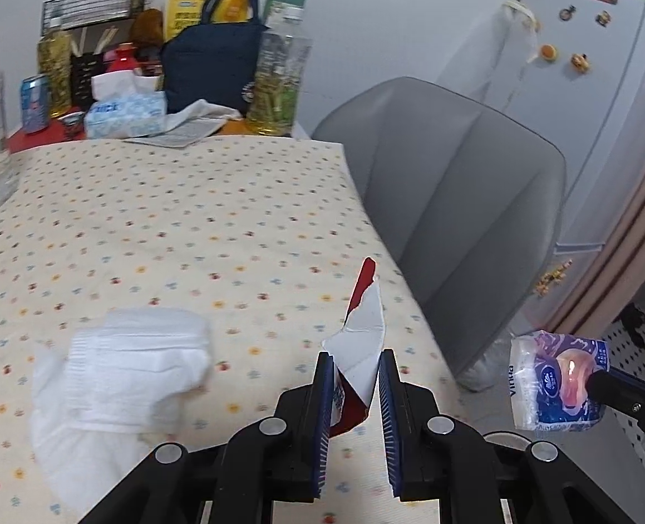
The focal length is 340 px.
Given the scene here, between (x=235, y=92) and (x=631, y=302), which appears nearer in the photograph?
(x=235, y=92)

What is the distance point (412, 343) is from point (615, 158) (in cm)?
92.8

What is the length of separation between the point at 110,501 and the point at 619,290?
1487 millimetres

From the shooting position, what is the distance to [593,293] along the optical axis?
1.064m

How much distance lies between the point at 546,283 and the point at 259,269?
1.047 metres

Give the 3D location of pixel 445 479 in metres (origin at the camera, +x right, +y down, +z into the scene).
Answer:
(0.025, 0.046, 0.058)

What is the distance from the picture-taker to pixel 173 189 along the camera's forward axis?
0.376 meters

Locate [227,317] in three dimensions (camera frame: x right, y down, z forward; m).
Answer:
(-0.073, 0.041, 0.252)

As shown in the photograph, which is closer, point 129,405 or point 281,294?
point 129,405

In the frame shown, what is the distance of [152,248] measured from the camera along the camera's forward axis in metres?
0.290

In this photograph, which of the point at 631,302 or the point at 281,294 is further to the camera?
the point at 631,302

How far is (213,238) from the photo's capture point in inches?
12.68

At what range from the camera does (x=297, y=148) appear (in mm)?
522

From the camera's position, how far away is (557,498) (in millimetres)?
41

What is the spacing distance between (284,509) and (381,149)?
0.587 m

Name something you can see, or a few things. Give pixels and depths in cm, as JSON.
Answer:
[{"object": "red-white wrapper", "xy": [362, 342], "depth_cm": 12.5}]

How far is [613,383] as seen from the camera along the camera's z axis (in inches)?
5.26

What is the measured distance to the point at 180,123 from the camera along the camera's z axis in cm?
52.8
